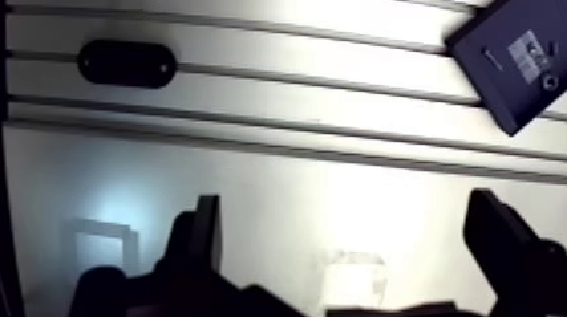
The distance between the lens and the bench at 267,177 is 54.2 centimetres.
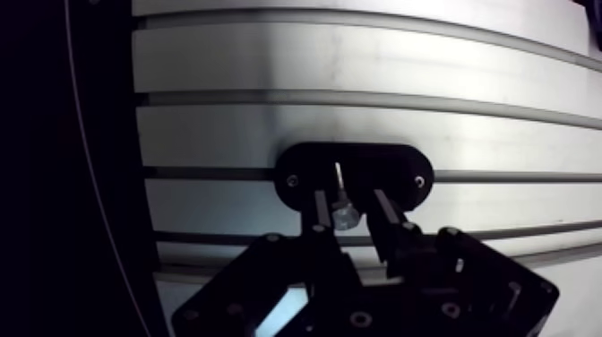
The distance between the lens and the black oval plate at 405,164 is 21.1 centimetres.
